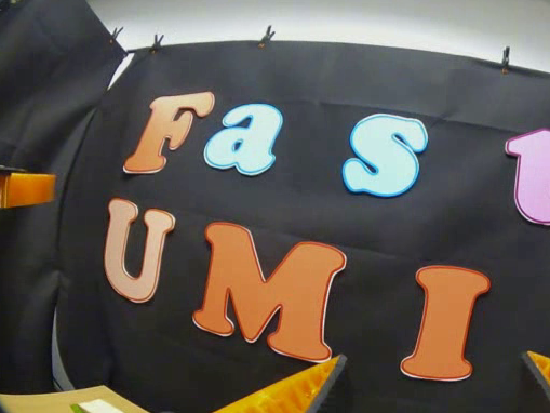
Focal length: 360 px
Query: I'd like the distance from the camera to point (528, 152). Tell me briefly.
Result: Point (528, 152) sits 563 mm from the camera.
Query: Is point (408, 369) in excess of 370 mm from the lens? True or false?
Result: true
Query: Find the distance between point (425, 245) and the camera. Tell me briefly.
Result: Point (425, 245) has a depth from the camera of 602 mm.
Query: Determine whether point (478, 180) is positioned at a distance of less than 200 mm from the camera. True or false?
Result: false
